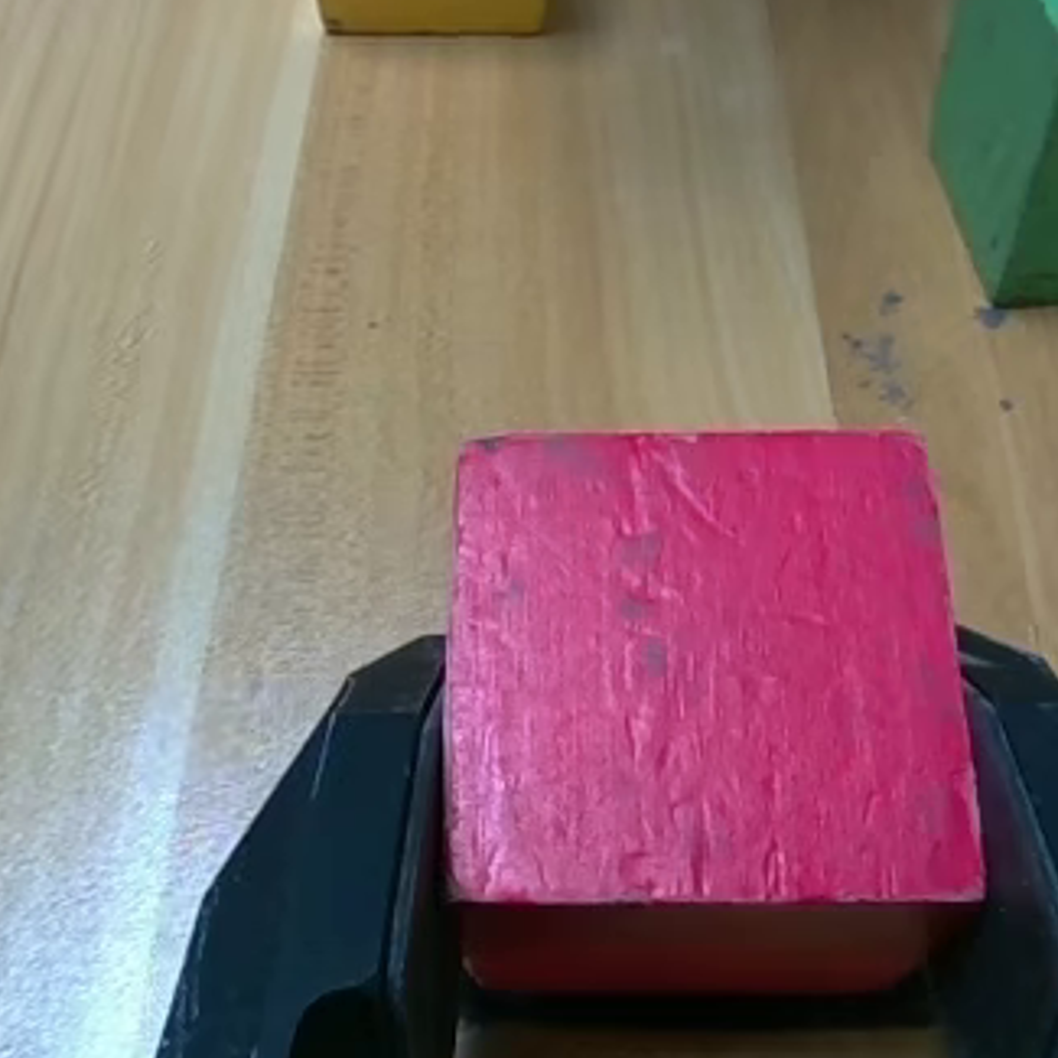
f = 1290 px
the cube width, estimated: 4.3cm
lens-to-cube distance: 10.6cm
